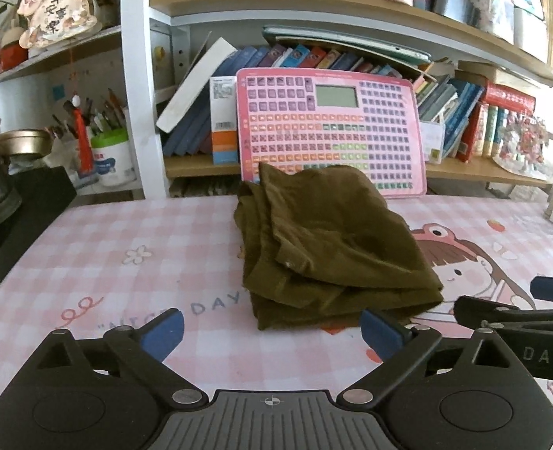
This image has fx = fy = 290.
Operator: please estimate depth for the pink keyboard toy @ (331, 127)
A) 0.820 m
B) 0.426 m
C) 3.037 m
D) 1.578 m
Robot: B)
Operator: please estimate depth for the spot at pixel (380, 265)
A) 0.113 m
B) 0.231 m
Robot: B)
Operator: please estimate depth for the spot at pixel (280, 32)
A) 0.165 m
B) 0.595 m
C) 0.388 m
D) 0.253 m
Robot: C)
